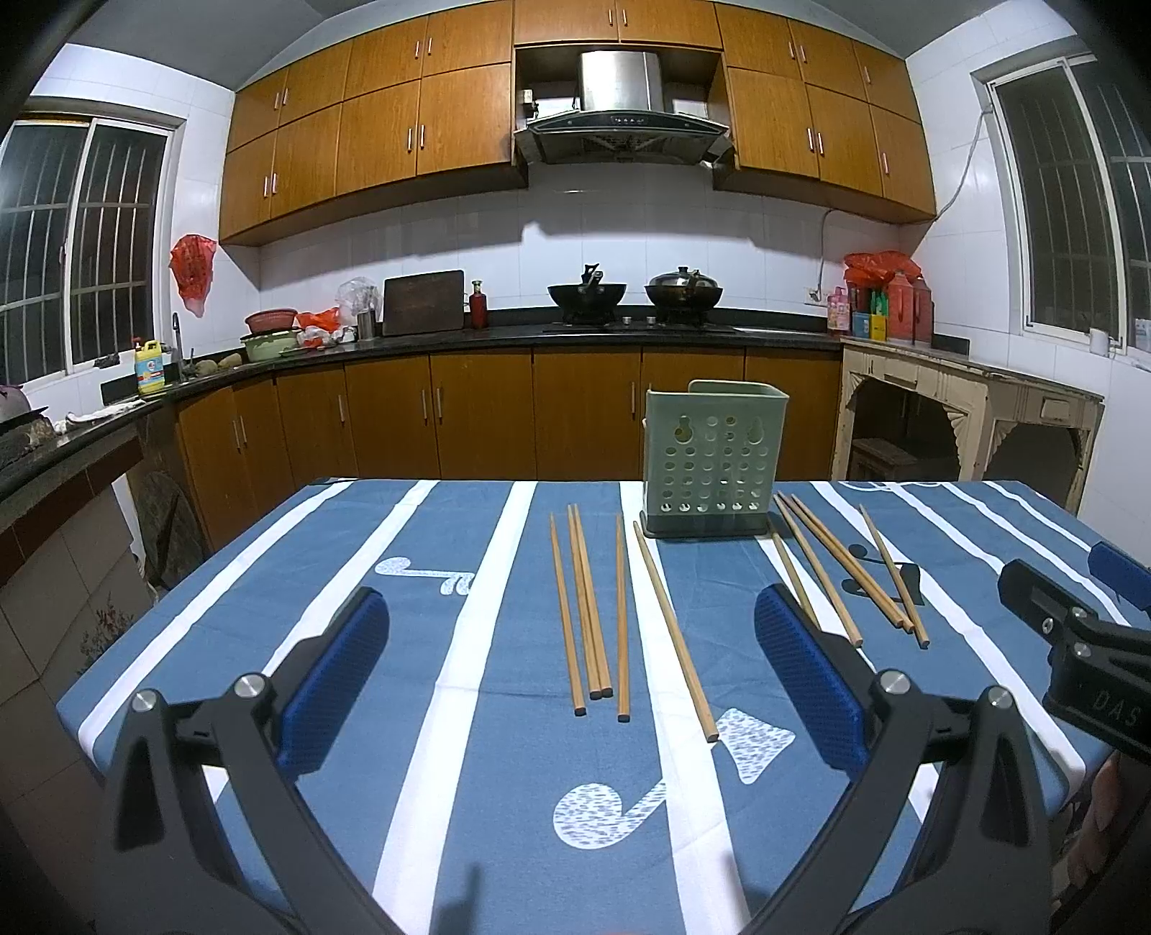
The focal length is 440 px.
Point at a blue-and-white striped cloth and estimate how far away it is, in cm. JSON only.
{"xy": [481, 810], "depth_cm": 16.3}
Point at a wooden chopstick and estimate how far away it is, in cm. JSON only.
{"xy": [657, 582], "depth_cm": 35.2}
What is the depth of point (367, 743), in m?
0.194
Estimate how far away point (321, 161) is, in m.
1.421
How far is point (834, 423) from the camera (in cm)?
152.7
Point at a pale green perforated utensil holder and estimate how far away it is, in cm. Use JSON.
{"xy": [713, 436], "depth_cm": 38.8}
